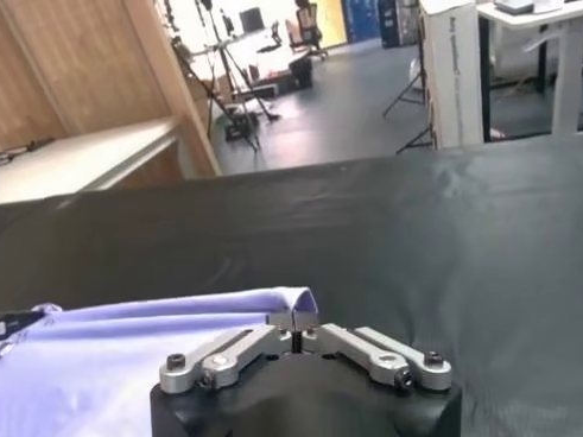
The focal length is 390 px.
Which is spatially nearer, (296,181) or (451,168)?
(451,168)

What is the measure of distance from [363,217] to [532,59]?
3.051m

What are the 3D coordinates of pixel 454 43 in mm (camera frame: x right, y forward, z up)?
(427, 1053, 460)

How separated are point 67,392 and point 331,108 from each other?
3746mm

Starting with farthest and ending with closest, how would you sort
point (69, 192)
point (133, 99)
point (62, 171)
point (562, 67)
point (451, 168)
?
point (133, 99) > point (562, 67) > point (62, 171) > point (69, 192) > point (451, 168)

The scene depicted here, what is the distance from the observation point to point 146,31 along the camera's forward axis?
4.277 feet

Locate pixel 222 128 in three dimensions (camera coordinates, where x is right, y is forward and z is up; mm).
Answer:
(-728, 4102, 940)

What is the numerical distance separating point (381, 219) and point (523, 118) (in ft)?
7.899

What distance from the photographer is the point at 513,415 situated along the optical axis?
20.9cm

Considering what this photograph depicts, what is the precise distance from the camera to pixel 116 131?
1.359 metres

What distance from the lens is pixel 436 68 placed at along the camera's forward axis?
43.67 inches

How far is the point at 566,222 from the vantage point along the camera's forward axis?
13.09 inches

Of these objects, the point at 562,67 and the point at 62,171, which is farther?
the point at 562,67

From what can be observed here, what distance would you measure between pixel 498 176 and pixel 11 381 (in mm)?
479

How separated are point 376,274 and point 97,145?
1.164 meters

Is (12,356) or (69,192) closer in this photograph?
(12,356)

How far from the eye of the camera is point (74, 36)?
1.435 meters

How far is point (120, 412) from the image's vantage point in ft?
0.834

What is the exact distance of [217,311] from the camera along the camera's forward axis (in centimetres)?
28.3

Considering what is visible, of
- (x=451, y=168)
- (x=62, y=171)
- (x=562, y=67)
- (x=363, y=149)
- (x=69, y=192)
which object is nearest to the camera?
(x=451, y=168)

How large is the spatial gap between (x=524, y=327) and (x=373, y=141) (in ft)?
8.621

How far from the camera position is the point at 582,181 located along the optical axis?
380 millimetres

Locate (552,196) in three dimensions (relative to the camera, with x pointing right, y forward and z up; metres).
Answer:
(0.241, 0.371, 0.020)
